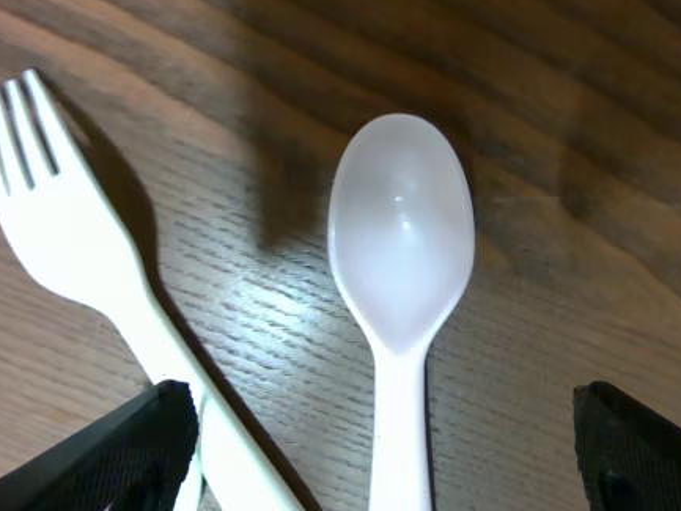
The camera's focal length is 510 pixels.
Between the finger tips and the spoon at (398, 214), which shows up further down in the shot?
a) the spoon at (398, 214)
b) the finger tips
b)
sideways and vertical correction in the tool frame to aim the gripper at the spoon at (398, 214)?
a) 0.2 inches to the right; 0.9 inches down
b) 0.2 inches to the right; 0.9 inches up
b)
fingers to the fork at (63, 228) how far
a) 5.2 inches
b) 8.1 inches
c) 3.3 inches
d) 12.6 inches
c)
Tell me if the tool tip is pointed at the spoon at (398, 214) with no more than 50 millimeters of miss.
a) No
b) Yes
b)
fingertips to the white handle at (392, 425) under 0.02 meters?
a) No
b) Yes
a)
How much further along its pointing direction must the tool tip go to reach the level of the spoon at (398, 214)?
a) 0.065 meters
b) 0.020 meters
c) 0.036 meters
c)
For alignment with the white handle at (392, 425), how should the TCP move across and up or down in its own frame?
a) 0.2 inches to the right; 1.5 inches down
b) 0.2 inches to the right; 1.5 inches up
a)
